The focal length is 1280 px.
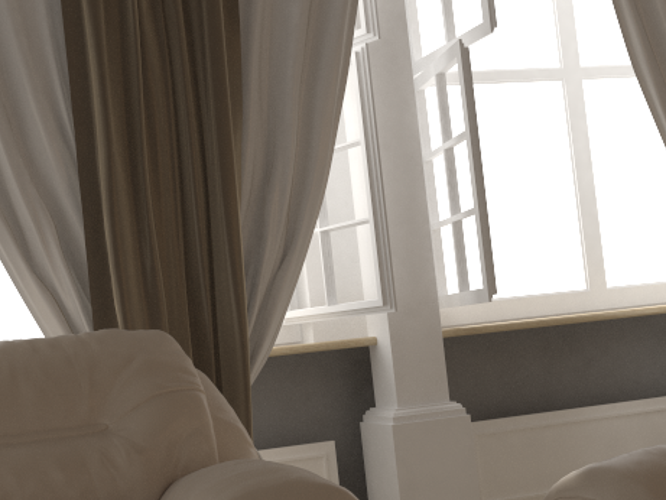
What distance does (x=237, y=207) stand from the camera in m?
3.85

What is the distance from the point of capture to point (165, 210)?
3.83m

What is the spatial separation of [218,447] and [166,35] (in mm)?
1402

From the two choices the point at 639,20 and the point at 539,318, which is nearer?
the point at 639,20

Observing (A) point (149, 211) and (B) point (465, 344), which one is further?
(B) point (465, 344)

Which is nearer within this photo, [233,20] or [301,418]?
[233,20]

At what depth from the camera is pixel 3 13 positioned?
3.77 meters

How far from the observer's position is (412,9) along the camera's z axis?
513 centimetres

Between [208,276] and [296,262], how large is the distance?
1.00 ft

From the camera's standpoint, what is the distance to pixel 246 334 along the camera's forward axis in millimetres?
3813

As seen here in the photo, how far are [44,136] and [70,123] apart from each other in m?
0.09

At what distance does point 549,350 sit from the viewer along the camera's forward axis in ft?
16.8

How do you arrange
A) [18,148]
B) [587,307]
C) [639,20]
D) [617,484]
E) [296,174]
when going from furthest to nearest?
[587,307] > [639,20] > [296,174] > [18,148] > [617,484]

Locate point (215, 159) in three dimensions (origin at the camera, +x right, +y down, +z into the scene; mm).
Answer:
(-354, -273, 3863)

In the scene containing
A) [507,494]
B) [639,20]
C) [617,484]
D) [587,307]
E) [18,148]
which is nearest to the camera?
[617,484]

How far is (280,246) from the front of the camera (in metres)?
4.03

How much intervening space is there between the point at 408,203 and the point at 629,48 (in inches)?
36.7

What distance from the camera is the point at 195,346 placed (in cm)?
386

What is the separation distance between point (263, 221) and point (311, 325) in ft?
2.90

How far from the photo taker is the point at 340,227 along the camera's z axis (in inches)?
177

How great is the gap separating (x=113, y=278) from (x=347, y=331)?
1.37 metres

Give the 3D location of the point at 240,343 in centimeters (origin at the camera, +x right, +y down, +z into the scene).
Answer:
(-28, 28, 380)

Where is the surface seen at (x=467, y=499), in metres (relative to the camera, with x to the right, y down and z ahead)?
(0.47, 0.87, 4.47)
